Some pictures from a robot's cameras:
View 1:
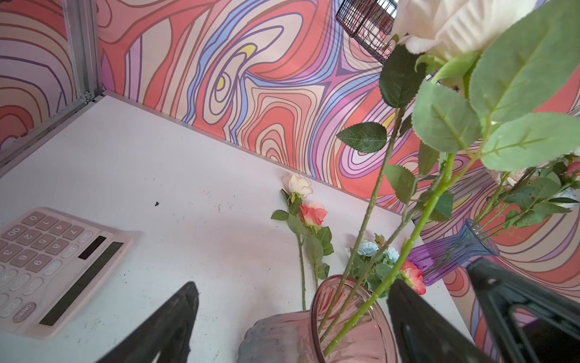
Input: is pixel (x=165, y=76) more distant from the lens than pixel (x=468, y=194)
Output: Nope
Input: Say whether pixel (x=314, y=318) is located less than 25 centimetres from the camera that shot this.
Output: Yep
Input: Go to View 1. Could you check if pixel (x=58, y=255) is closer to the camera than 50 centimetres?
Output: Yep
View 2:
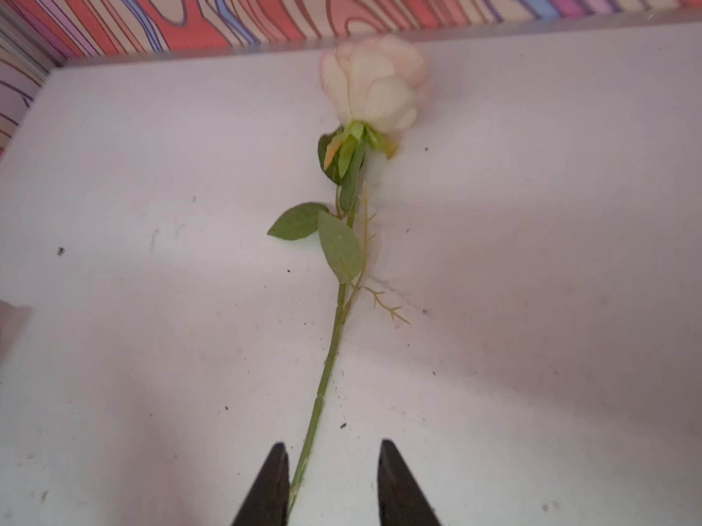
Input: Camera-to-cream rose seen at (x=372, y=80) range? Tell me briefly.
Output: Its depth is about 22.3 centimetres.
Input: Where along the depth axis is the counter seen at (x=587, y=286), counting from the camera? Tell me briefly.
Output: It's about 19.9 centimetres away.
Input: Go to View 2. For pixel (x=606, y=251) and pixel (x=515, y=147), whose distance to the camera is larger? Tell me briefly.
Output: Pixel (x=515, y=147), by depth.
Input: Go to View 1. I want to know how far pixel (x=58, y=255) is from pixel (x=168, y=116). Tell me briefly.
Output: It's about 38.5 centimetres.
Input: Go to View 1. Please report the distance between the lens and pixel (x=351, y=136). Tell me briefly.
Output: Maybe 20.1 centimetres.
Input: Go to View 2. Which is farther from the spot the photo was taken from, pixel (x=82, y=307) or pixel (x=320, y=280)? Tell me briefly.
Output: Pixel (x=82, y=307) is more distant.
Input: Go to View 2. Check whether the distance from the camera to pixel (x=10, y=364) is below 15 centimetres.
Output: Nope
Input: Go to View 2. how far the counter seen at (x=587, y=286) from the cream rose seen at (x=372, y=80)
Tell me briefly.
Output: Somewhere around 17.7 centimetres.
